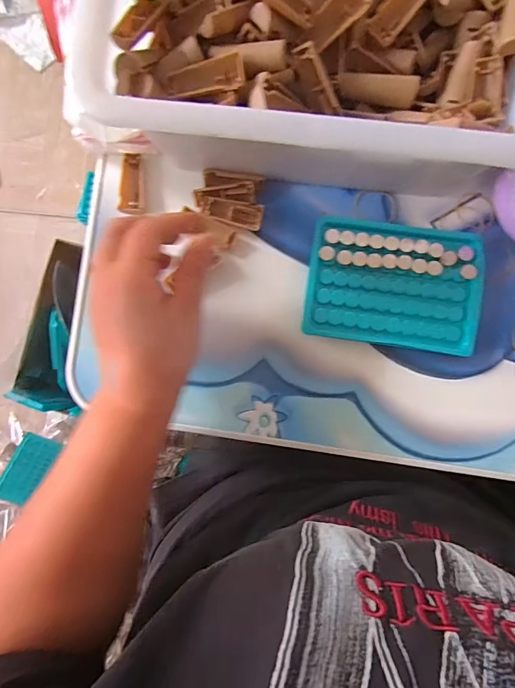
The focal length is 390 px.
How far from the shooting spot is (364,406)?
1.051ft

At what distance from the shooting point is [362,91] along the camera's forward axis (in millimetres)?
263

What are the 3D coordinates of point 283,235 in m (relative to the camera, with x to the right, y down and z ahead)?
(0.022, -0.092, 0.335)

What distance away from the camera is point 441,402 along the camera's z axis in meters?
0.311

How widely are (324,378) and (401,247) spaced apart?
0.391ft

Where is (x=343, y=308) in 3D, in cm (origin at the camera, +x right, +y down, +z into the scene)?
(6.9, -2.8, 31.6)

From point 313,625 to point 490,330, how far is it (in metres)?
0.257

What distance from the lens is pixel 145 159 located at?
0.332 metres

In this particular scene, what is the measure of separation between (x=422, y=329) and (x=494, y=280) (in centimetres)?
7.5

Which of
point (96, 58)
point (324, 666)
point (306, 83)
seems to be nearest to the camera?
point (324, 666)

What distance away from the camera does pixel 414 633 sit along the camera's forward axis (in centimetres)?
18.1

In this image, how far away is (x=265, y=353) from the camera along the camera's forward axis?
32.6 centimetres

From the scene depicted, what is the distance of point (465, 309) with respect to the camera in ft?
1.016

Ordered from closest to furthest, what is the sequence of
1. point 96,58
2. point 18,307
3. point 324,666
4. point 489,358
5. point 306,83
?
point 324,666
point 96,58
point 306,83
point 489,358
point 18,307

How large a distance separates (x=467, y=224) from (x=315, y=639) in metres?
0.307

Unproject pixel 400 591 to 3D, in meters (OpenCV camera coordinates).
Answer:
(0.072, 0.124, 0.198)

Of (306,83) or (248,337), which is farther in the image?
(248,337)

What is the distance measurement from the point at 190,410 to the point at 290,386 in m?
0.085

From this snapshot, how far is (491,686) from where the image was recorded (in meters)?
0.164

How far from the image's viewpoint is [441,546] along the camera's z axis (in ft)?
0.773

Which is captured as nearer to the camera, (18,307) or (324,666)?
(324,666)

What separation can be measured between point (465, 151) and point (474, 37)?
109 millimetres
